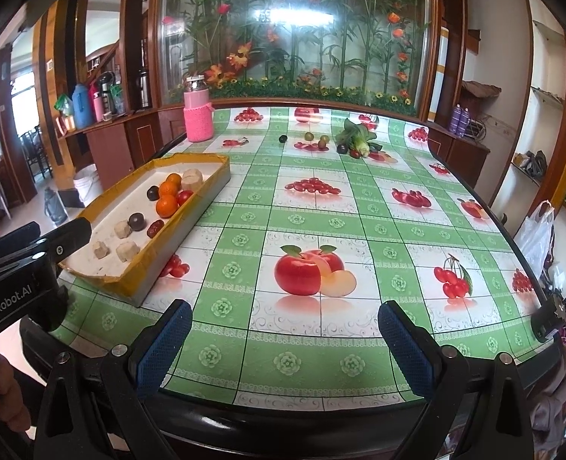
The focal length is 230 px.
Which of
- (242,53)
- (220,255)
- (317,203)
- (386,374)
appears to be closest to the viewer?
(386,374)

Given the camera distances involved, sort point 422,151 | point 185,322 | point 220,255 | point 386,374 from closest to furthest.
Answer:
1. point 185,322
2. point 386,374
3. point 220,255
4. point 422,151

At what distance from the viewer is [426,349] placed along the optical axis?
6.1 cm

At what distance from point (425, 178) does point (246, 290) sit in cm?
49.0

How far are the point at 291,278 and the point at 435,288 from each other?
180 mm

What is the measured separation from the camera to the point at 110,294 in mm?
205

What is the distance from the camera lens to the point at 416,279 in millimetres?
246

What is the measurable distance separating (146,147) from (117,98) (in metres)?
0.511

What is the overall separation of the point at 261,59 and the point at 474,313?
149.4 centimetres

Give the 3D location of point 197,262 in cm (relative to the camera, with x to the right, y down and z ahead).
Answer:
(-9.8, 3.7, 25.3)

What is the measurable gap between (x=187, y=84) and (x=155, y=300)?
0.535 metres

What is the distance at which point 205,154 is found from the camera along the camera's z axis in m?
0.390

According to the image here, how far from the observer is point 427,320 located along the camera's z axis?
201mm

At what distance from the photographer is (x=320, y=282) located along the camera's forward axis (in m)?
0.242

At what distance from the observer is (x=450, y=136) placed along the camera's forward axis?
1.145 metres

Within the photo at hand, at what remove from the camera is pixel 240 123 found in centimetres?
67.5

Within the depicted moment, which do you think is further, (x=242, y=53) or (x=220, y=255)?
(x=242, y=53)

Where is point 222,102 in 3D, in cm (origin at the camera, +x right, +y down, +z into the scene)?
(-35.8, -76.0, 120.4)

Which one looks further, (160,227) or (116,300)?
(160,227)

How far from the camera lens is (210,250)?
0.269 m

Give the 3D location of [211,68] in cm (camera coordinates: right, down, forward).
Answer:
(-43.8, -99.0, 111.9)

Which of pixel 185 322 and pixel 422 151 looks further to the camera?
pixel 422 151

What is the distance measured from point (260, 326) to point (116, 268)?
0.642 feet
